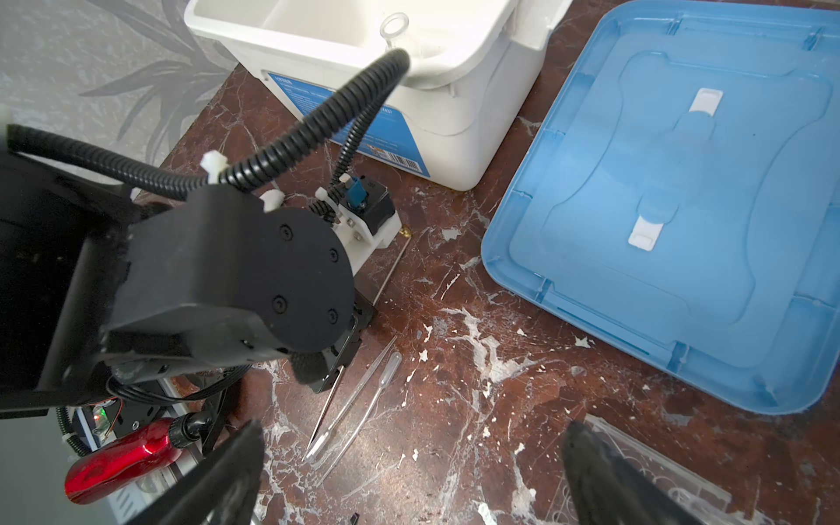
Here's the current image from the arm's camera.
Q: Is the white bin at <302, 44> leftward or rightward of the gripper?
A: left
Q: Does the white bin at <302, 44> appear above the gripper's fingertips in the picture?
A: yes
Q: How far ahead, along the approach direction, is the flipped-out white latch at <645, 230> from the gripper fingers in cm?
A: 18.3
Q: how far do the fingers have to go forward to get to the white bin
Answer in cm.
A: 19.9
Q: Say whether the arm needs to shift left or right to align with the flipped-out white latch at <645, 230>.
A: right
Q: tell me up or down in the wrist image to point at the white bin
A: up
